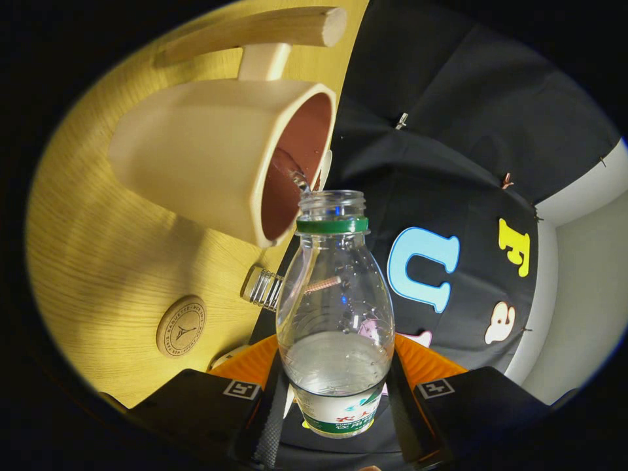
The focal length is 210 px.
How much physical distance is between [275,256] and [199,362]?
1.142ft

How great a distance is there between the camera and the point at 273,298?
39.0 cm

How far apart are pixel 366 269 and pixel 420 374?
0.07 meters

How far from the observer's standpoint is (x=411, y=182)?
2.688 feet

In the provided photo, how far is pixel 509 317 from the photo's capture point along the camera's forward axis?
0.62 meters

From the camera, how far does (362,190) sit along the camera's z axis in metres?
0.80

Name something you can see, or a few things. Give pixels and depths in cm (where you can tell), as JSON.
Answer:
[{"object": "wooden table", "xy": [93, 248]}, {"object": "round wooden coaster", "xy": [181, 326], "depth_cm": 21.6}, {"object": "clear plastic bottle", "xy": [335, 307]}, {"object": "cream cup", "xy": [224, 157]}]

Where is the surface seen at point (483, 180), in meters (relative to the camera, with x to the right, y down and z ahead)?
(0.882, -0.355, 0.838)

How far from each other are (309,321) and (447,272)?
78.7cm

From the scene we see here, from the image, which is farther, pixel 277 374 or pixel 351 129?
pixel 351 129

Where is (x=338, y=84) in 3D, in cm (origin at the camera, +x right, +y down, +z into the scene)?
(4.4, -42.6, 39.8)

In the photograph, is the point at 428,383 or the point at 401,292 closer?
the point at 428,383

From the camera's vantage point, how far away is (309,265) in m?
0.09

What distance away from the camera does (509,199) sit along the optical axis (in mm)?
835

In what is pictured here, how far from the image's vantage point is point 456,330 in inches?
23.96

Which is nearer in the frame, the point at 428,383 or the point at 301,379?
the point at 428,383

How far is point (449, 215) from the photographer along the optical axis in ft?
2.51

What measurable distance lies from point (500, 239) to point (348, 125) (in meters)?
0.96
